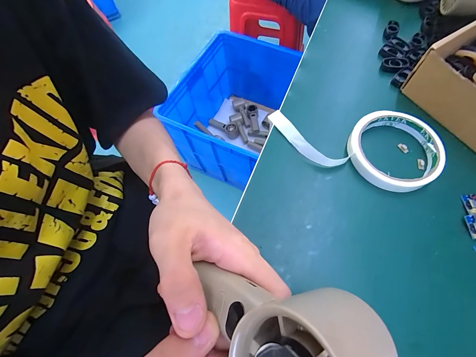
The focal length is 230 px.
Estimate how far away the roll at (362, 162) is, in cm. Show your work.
Endpoints: (291, 145), (443, 145)
Physical size ≈ 16.8 cm
Size in the image = 443 − 291 = 152 px
Depth = focal length × physical size / size in the image = 230 × 16.8 / 152 = 25.4 cm
